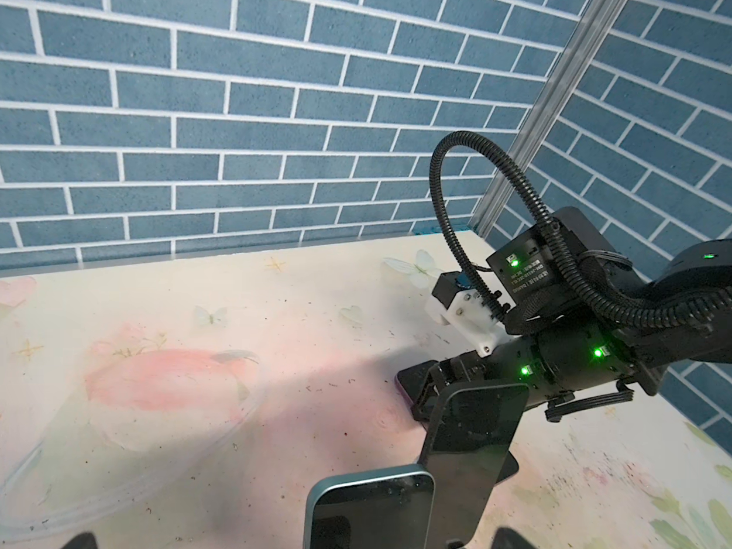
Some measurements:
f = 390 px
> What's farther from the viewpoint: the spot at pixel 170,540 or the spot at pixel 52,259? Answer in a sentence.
Out of the spot at pixel 170,540 and the spot at pixel 52,259, the one further from the camera is the spot at pixel 52,259.
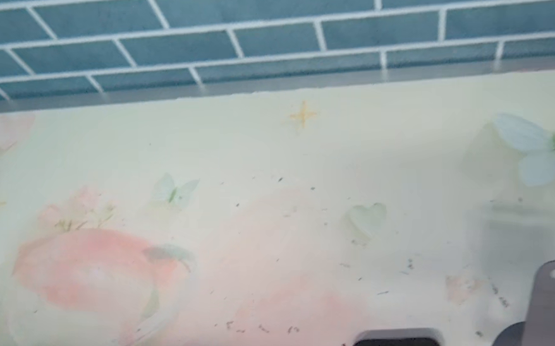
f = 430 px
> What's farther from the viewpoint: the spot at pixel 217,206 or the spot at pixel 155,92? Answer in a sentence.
Out of the spot at pixel 217,206 and the spot at pixel 155,92, the one further from the camera is the spot at pixel 155,92.
